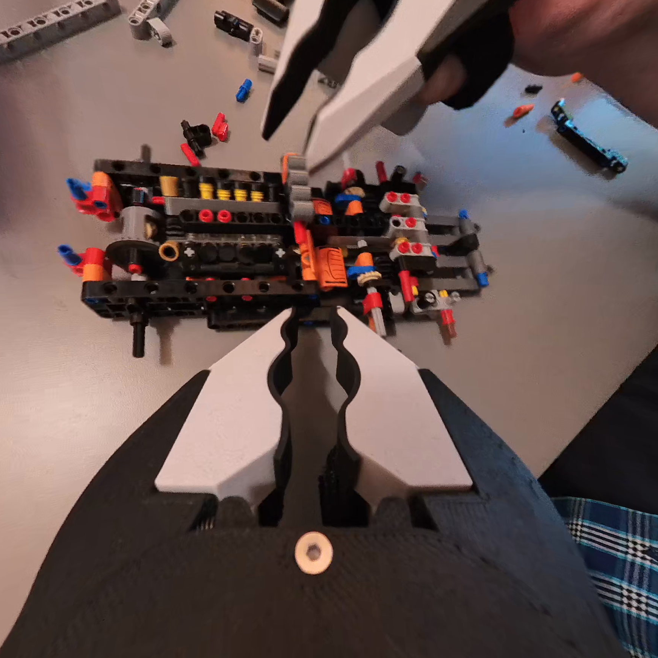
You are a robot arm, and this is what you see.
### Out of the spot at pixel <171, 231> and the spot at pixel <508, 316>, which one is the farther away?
The spot at pixel <508, 316>.

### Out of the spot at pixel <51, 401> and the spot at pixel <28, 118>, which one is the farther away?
The spot at pixel <28, 118>.

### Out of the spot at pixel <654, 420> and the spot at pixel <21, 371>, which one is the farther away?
The spot at pixel <654, 420>.

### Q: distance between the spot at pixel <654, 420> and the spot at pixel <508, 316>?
10.1 cm.

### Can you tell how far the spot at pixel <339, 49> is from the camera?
15.8 cm.

